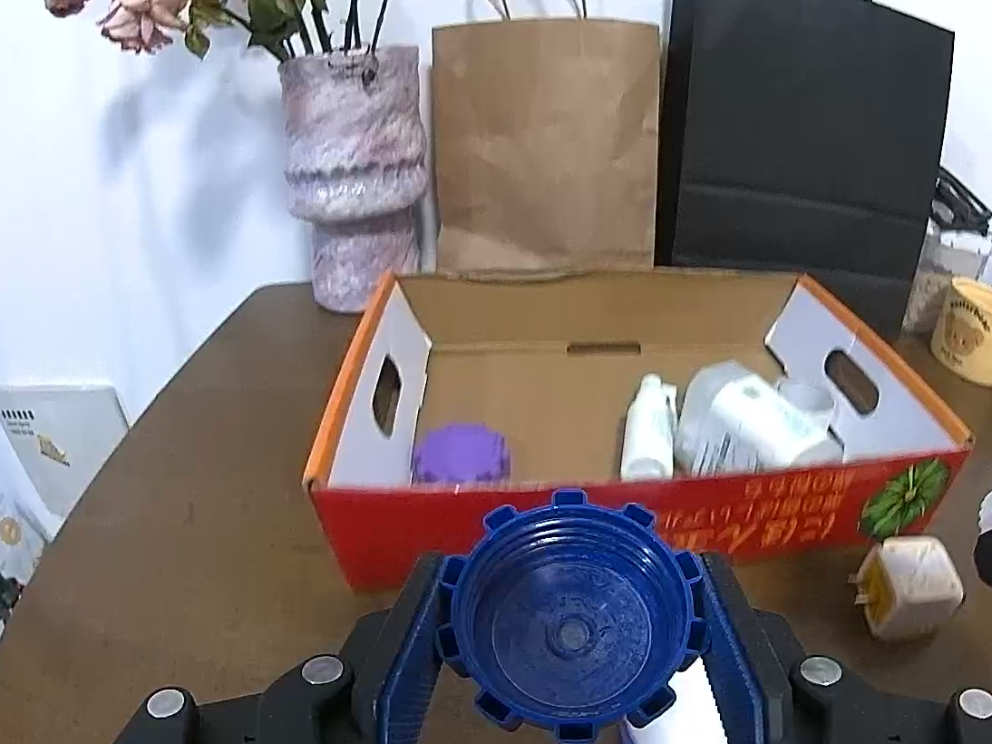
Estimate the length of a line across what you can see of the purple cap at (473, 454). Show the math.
True span: about 5.3 cm
Edges: (413, 454), (510, 454)
Span in the image = 510 - 413 = 97 px
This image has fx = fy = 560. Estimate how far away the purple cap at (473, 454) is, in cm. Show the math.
Depth = focal length * true span / span in the image = 560 * 5.3 / 97 = 30.6 cm
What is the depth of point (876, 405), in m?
0.323
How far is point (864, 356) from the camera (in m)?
0.341
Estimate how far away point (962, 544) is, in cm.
27.7
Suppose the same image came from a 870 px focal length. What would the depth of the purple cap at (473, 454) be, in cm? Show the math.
Depth = focal length * true span / span in the image = 870 * 5.3 / 97 = 47.5 cm
